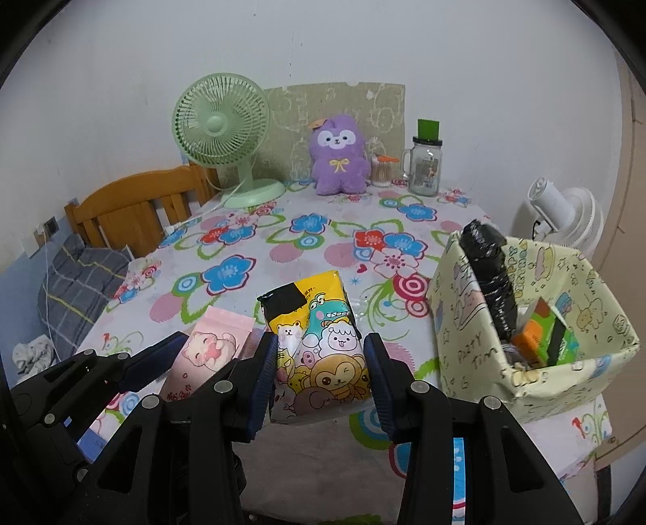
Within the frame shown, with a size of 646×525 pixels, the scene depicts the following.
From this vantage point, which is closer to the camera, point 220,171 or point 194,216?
point 194,216

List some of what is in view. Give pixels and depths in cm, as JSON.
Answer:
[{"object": "purple plush", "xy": [339, 160], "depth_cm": 52.4}, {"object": "yellow cartoon tissue pack", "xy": [319, 343], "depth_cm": 10.9}, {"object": "yellow-green paper box", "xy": [477, 339], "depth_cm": 12.8}, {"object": "cotton-swab tub", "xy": [382, 168], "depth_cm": 56.1}, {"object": "green lid", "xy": [428, 129], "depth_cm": 44.6}, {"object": "green fan", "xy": [222, 125], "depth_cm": 39.4}]

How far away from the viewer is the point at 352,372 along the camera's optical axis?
100 mm

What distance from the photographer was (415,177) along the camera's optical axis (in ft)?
1.72

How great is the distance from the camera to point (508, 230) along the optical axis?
2.278ft

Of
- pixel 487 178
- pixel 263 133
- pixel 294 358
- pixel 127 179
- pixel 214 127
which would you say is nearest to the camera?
pixel 294 358

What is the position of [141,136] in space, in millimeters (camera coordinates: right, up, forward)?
(-609, 478, 580)

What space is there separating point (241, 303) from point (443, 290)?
9.02 inches

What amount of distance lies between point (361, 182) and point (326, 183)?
0.08 metres

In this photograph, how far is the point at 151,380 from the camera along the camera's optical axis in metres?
0.11

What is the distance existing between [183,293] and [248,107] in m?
0.37

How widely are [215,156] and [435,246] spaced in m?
0.46

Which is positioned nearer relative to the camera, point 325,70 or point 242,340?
point 242,340

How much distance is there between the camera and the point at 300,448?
0.16m

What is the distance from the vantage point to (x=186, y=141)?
420mm

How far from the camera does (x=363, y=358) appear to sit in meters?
0.10

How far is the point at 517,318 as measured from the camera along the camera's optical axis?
0.17m

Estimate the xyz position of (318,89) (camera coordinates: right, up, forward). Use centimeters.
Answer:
(-0.6, 49.0, 51.9)
